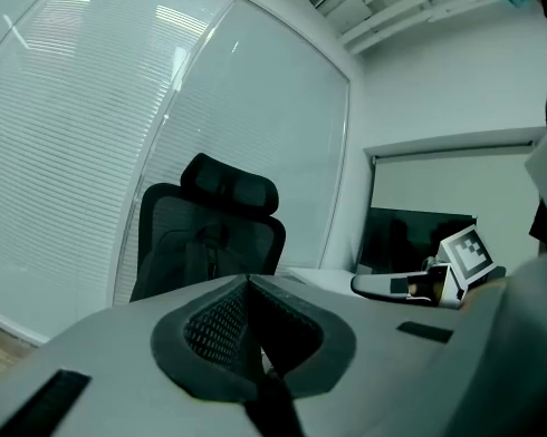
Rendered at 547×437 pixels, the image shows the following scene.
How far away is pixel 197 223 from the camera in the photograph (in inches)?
20.14

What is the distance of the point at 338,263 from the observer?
1340 millimetres

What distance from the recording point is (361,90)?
54.18 inches

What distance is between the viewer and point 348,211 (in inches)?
52.45

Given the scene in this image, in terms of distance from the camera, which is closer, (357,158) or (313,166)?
(313,166)

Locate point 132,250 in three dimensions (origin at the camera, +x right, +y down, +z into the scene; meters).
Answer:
(-0.576, 0.152, 0.557)

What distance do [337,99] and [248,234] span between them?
1.326m

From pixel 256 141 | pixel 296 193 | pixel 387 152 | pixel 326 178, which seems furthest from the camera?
pixel 387 152

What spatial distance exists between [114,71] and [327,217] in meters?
1.471

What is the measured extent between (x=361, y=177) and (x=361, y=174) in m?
0.029

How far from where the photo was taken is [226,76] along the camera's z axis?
647mm

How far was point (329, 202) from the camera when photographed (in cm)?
119.8

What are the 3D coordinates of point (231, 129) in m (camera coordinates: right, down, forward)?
(-0.193, -0.425, 0.717)

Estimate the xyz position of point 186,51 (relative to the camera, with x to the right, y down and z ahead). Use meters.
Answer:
(-0.387, -0.796, 0.503)

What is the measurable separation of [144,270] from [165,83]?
75.5cm

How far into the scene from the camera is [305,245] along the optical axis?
1.110 m

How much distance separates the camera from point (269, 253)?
683mm

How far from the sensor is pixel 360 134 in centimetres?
136.9

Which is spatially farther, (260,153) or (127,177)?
(260,153)

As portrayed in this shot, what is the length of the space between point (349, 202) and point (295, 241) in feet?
2.021

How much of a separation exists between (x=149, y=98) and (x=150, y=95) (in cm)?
1.7

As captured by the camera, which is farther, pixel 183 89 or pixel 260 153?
pixel 260 153

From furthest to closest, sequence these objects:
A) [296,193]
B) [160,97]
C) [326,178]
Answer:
[326,178]
[296,193]
[160,97]
